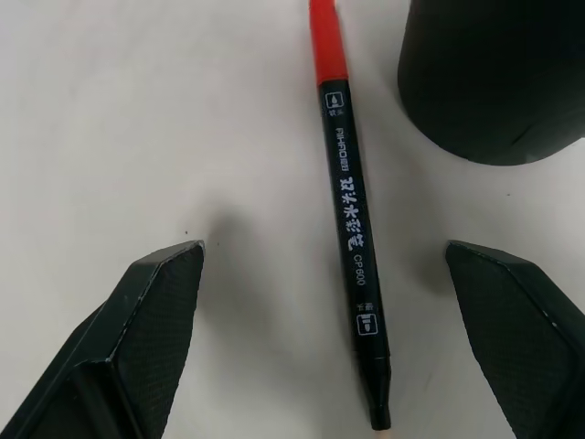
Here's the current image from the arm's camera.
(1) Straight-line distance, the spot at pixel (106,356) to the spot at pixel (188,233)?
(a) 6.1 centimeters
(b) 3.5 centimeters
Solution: (a) 6.1 centimeters
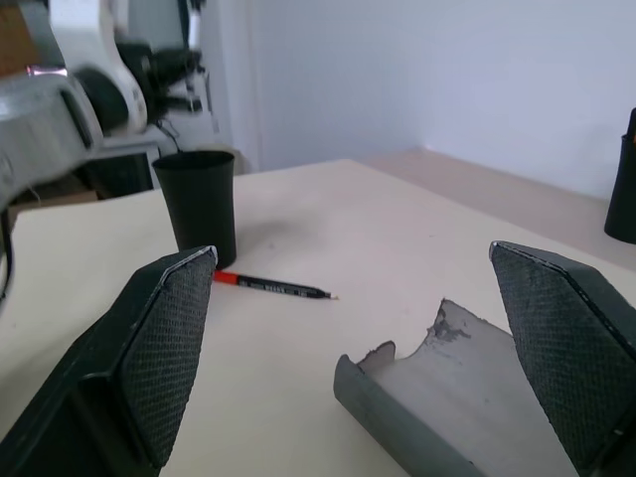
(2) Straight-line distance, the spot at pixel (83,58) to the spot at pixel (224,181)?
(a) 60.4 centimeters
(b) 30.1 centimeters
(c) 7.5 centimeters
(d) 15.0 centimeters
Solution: (d) 15.0 centimeters
